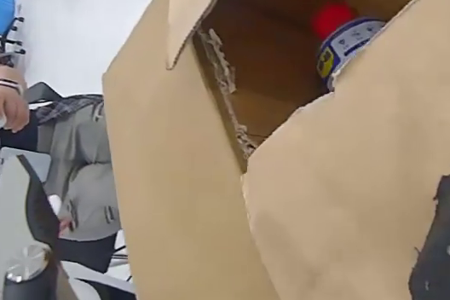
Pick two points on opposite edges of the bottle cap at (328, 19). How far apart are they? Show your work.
Actual span ≈ 3.3 cm
Endpoints: (313, 30), (348, 5)
Span in pixels = sqrt((348 - 313)^2 + (30 - 5)^2) = 43 px
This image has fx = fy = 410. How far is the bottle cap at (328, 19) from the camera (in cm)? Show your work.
Distance from the camera = focal length * actual span / span in pixels = 410 * 3.3 / 43 = 31.5 cm
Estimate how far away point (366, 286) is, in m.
0.14
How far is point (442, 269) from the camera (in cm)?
8.5
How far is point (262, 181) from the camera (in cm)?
19.2
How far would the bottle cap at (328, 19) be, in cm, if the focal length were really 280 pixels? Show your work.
Distance from the camera = focal length * actual span / span in pixels = 280 * 3.3 / 43 = 21.5 cm
